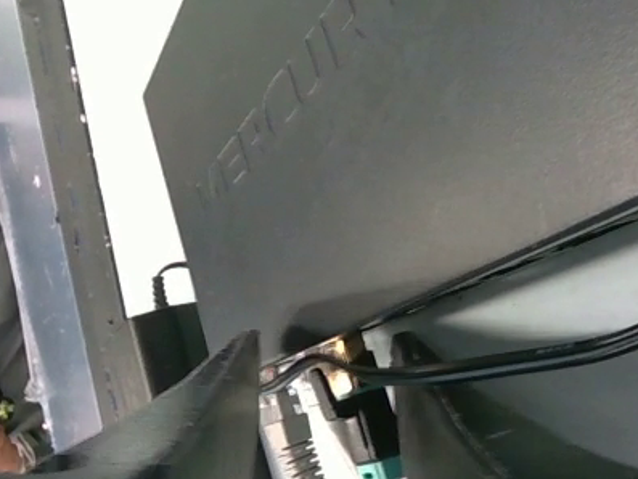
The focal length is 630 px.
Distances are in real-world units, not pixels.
Quick check: how far is the spot at pixel (206, 399) from the spot at pixel (55, 294)?
Estimated: 0.527 m.

Guess how far the teal boot is from the lens. (Use "none" if it's out of view.)
Around 0.139 m.

Which one is more in the foreground, the spot at pixel (478, 266) or the spot at pixel (299, 53)?
Should be the spot at pixel (478, 266).

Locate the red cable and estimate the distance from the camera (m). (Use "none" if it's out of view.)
none

